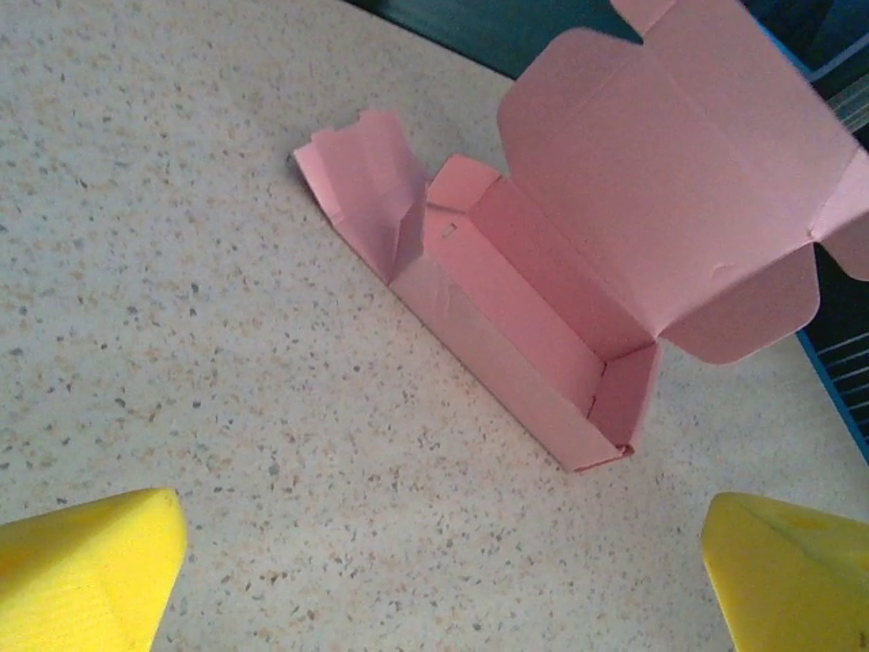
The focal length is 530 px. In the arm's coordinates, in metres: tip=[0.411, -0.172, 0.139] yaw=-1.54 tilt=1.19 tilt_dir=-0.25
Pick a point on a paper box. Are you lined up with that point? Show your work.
Paper box: pixel (530, 326)
Going straight down, the gripper lands at: (230, 604)
Gap right in the picture: about 0.149 m
Gap up in the picture: about 0.173 m
Picture right, in the arm's axes = (cos(yaw), sin(yaw)) = (cos(-1.54), sin(-1.54)) = (0.031, -1.000)
Picture up, in the arm's axes = (-sin(yaw), cos(yaw)) = (1.000, 0.031)
Move = gap right * picture right + gap up * picture up = 0.149 * (0.031, -1.000) + 0.173 * (1.000, 0.031) = (0.178, -0.144) m
Goal = tip + move = (0.411, -0.172) + (0.178, -0.144) = (0.589, -0.316) m
Length of the move = sqrt(0.178^2 + (-0.144)^2) = 0.229 m
Lined up (within 0.02 m)? 0.229 >= 0.02, so no
